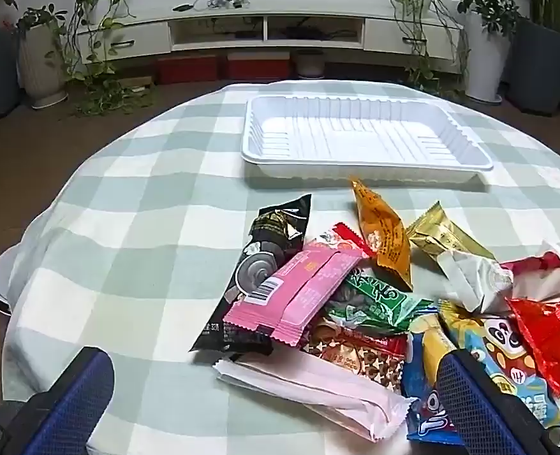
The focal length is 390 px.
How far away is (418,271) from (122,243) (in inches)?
10.84

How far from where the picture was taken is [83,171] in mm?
451

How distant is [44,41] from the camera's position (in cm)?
189.5

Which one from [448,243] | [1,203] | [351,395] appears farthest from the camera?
[1,203]

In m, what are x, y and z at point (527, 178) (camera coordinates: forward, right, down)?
(0.470, 0.344, -0.071)

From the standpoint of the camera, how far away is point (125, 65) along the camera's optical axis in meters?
2.24

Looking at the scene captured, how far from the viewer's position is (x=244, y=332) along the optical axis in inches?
10.13

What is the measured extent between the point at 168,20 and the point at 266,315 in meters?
2.22

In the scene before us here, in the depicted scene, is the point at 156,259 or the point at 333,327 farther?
the point at 156,259

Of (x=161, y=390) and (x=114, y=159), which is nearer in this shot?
(x=161, y=390)

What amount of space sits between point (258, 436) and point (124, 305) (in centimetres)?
15.3

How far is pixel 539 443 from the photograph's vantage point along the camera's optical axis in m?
0.06

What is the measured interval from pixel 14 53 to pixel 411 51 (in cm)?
253.4

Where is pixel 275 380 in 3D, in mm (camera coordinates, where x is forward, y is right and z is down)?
(234, -3, 96)

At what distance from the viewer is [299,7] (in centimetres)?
206.9

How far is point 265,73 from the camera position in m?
2.30

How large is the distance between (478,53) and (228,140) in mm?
2197

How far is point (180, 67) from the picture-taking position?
89.22 inches

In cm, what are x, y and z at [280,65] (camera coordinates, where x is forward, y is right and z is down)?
(227.6, 0.8, -99.2)

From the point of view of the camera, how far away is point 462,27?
196.8 centimetres

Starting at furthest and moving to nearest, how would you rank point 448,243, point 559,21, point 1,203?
point 559,21 > point 1,203 > point 448,243

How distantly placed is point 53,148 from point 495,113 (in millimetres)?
2519

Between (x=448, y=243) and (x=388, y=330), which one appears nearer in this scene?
(x=388, y=330)
